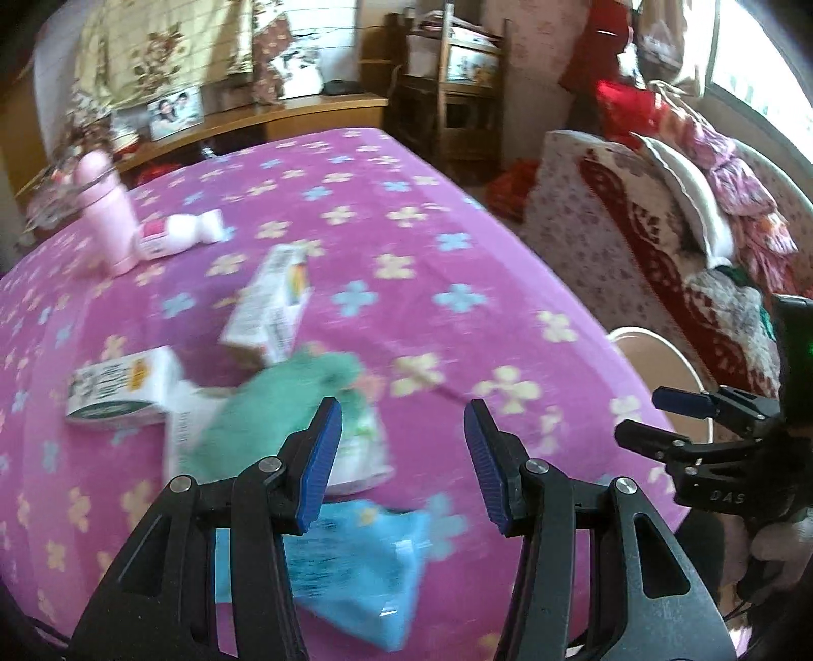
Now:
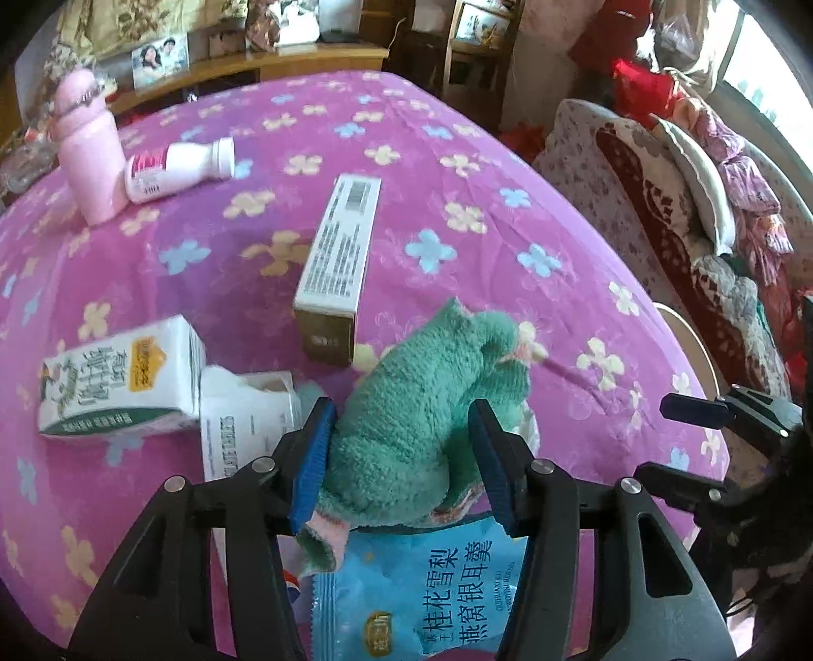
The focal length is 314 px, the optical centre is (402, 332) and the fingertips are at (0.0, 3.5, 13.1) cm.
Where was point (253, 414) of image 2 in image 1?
[200, 411]
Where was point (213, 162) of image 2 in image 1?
[202, 230]
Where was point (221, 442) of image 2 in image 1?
[179, 428]
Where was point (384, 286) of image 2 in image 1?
[307, 328]
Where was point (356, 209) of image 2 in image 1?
[275, 272]
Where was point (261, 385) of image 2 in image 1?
[212, 394]
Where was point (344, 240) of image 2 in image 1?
[262, 296]
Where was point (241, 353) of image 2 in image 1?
[205, 374]
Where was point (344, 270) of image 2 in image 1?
[260, 317]
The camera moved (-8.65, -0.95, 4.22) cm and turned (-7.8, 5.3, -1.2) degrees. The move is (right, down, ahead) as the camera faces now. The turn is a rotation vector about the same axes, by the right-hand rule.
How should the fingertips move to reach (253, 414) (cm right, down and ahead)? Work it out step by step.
In image 1: (200, 411)
Lens distortion: too large to triangulate
Depth by eye ≈ 12.5 cm
Right of the camera ≈ -6.6 cm
Down from the camera ≈ 3.6 cm
Offset = (right, down, depth) - fingertips = (-6.6, 3.6, 12.5) - (0.0, 3.5, 13.1) = (-6.6, 0.1, -0.6) cm
Between the fingers? no
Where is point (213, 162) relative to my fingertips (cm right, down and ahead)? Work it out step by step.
In image 1: (202, 230)
Lens distortion: too large to triangulate
Depth by eye ≈ 21.1 cm
Right of the camera ≈ -16.8 cm
Down from the camera ≈ -15.1 cm
Offset = (right, down, depth) - fingertips = (-16.8, -15.1, 21.1) - (0.0, 3.5, 13.1) = (-16.8, -18.6, 8.0) cm
Between the fingers? no
